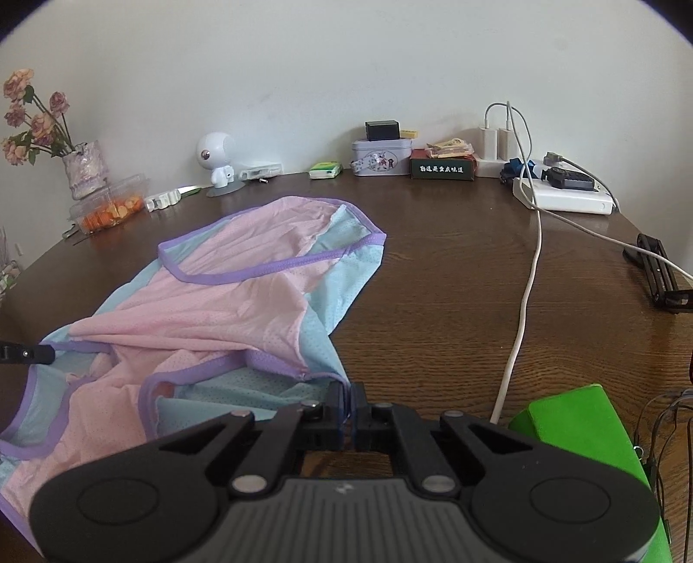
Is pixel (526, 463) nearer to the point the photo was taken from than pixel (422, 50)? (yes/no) yes
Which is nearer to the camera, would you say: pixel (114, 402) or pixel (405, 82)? pixel (114, 402)
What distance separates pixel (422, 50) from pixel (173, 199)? 58.2cm
